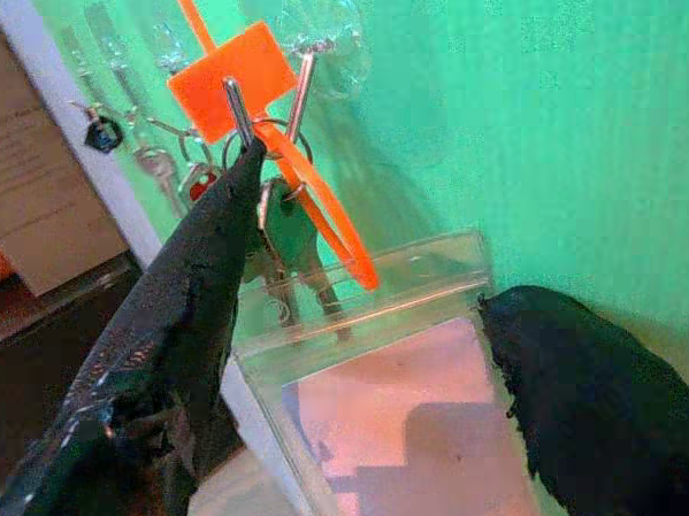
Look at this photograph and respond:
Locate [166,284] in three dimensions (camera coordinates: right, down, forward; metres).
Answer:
(-0.026, 0.004, 0.067)

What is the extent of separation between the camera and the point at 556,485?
74 millimetres

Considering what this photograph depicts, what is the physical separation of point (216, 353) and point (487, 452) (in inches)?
3.15

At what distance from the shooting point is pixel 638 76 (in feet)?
0.216

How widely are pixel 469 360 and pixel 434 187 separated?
4.0cm

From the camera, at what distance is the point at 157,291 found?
66 mm

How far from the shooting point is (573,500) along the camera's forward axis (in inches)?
2.77

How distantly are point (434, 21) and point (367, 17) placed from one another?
0.018 meters

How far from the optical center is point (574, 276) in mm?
83

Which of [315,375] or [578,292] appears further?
[315,375]

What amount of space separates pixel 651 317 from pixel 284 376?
8.8cm

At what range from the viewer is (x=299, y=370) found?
12.4cm

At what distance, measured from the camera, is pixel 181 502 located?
6.2 centimetres

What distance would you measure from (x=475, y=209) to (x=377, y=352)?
0.141 feet

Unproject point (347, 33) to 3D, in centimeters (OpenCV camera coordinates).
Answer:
(0.1, -4.6, 9.4)

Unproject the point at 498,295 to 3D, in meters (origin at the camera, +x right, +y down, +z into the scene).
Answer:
(0.032, 0.008, 0.098)

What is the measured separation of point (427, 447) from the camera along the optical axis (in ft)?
0.382

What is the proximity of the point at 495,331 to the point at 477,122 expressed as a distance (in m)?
0.041

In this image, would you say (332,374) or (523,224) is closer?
(523,224)

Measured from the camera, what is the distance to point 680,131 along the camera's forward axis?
0.067 meters

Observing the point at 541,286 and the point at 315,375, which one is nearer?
the point at 541,286
